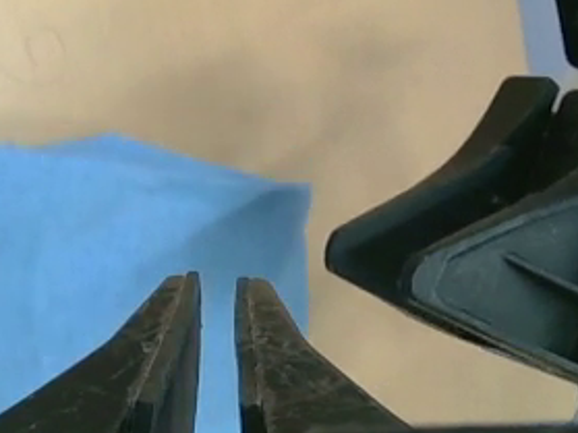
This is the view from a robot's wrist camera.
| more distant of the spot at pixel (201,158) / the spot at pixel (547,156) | The spot at pixel (201,158) |
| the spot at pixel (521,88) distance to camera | 31 centimetres |
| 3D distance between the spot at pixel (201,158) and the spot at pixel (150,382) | 27 centimetres |
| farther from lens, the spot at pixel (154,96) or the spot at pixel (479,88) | The spot at pixel (479,88) |
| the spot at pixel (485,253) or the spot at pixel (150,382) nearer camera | The spot at pixel (150,382) |
